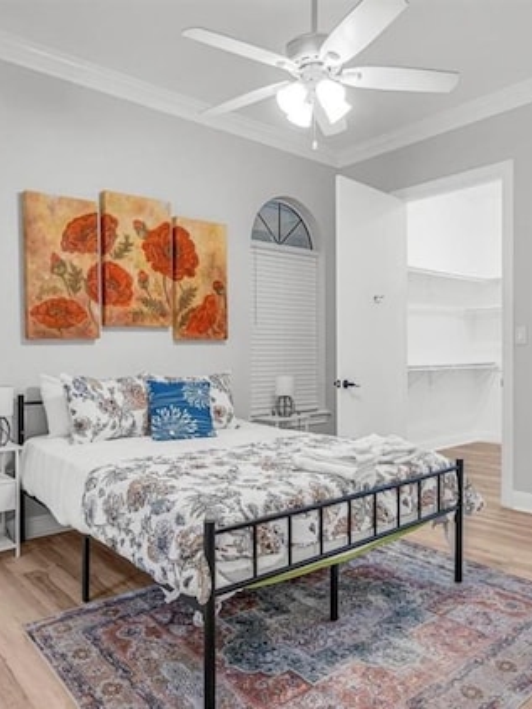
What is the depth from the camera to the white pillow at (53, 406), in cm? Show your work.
Opposite edges: (50, 374), (60, 437)
Real size parallel to the image plane ≈ 38.3 cm
Apparent size = √((60 − 50)² + (437 − 374)²) = 64 px
Focal length ≈ 570 px
Depth = focal length × real size / apparent size = 570 × 38.3 / 64 = 341.1 cm
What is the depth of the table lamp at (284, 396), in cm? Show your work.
Opposite edges: (284, 375), (284, 417)
Real size parallel to the image plane ≈ 35.6 cm
Apparent size = 417 − 375 = 42 px
Depth = focal length × real size / apparent size = 570 × 35.6 / 42 = 483.1 cm
